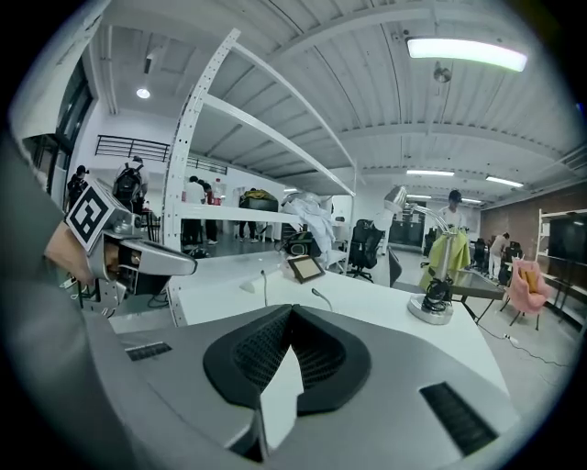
Q: Give me the range from the camera to point x=335, y=331. I need it in m.
A: 0.062 metres
Q: Give me the range from the camera to point x=197, y=241. I need it in m.
A: 2.831 metres
Q: Give me the range from the camera to point x=243, y=204. I need it in m.
A: 1.029 metres
Q: Give me the range from the camera to point x=410, y=324. I need it in m.
A: 0.259 metres
Q: Give me the range from the camera to point x=180, y=184. I need it in m.
A: 0.343 metres
Q: Give me the range from the camera to point x=334, y=295. I need it in m.
A: 0.434 metres
Q: Depth to point x=182, y=284, please. I need it in m.
A: 0.375 metres
